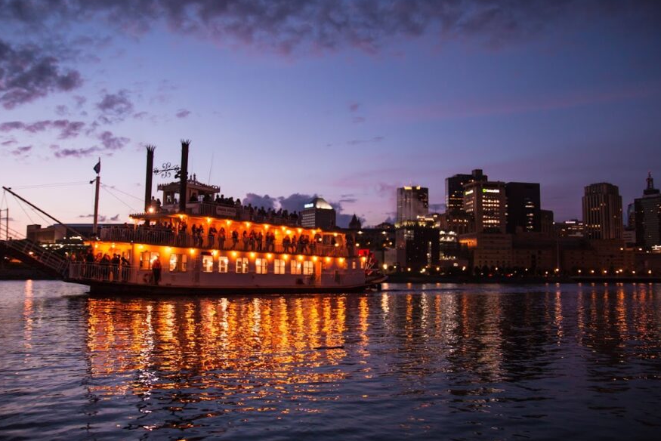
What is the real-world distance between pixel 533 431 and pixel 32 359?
1206 centimetres

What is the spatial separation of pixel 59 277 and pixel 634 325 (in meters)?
37.1

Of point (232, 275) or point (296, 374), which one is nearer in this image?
point (296, 374)

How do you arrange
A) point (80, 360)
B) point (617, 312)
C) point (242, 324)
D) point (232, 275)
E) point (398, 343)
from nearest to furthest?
point (80, 360) → point (398, 343) → point (242, 324) → point (617, 312) → point (232, 275)

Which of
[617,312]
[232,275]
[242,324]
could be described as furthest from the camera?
[232,275]

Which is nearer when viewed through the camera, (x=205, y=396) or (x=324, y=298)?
(x=205, y=396)

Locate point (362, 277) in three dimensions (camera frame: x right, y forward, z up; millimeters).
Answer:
(3468, 61261, -6111)

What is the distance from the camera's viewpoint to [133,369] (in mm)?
13529

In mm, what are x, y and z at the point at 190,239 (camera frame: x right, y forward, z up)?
(-10797, 44369, -1445)

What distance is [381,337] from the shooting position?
69.3 ft

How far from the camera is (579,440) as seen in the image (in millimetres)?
8716

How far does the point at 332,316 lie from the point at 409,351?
40.5ft

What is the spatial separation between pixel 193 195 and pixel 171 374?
3788cm

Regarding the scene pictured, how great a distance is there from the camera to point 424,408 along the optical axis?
10.3 meters

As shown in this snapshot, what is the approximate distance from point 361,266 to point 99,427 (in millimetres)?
54106

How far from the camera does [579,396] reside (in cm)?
1171

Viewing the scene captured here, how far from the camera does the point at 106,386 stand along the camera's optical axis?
11.7 meters

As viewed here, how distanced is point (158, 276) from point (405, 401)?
113ft

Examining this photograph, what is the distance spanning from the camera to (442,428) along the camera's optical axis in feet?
29.9

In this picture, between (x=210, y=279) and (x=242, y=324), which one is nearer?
(x=242, y=324)

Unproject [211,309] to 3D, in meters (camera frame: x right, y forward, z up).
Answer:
(-6.68, 32.33, -5.01)

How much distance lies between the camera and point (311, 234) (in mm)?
56734

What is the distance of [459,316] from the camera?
3293 centimetres
